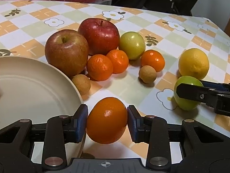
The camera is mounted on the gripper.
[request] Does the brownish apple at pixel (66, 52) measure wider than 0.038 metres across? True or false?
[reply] true
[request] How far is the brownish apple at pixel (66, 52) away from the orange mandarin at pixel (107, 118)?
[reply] roughly 0.120 metres
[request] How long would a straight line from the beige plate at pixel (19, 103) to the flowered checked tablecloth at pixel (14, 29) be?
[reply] roughly 0.207 metres
